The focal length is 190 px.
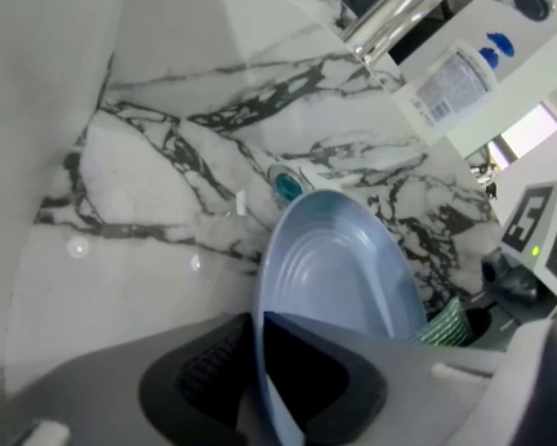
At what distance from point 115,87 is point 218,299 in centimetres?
18.8

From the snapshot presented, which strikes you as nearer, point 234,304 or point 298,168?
point 234,304

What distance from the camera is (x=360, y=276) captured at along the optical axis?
0.198 metres

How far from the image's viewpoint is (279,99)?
159 mm

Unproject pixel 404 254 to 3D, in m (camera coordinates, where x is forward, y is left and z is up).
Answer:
(0.278, -0.195, -0.048)

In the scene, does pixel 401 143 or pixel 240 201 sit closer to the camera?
pixel 240 201

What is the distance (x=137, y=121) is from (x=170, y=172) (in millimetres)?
59

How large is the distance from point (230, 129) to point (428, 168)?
29.5 centimetres

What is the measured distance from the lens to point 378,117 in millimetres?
191

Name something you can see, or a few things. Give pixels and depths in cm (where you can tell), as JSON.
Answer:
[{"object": "plate", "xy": [342, 280], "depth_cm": 17.5}, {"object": "scrubber", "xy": [450, 326]}, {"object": "teal drain plug", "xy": [286, 183], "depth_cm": 20.9}, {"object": "white bottle", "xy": [459, 84]}]

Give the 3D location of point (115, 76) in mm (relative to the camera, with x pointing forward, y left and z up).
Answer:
(99, 127, 120)

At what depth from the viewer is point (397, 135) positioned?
21.7 centimetres

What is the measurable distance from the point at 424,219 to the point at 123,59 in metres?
0.395

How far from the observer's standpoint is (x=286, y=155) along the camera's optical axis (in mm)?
224

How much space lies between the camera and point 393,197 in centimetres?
30.6

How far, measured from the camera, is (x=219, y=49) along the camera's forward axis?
11.0cm

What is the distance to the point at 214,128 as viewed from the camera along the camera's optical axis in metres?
0.172

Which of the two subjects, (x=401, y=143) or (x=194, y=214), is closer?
(x=194, y=214)
